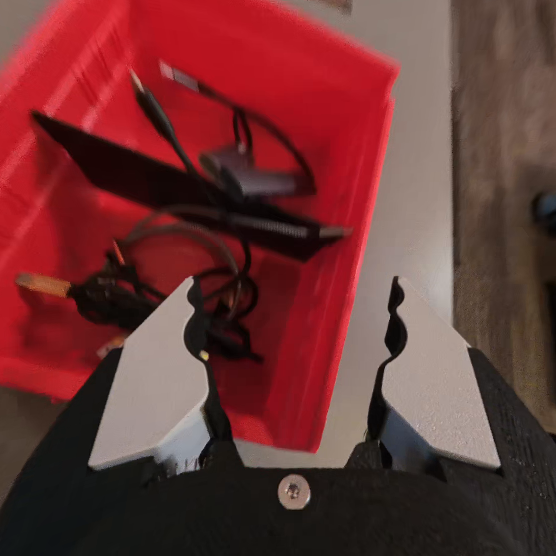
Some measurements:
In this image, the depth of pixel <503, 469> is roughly 5.1 centimeters.
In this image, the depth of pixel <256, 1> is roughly 21.7 centimeters.
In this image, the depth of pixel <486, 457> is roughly 5.3 centimeters.
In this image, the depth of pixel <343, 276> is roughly 17.3 centimeters.
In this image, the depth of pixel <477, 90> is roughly 151.5 centimeters.
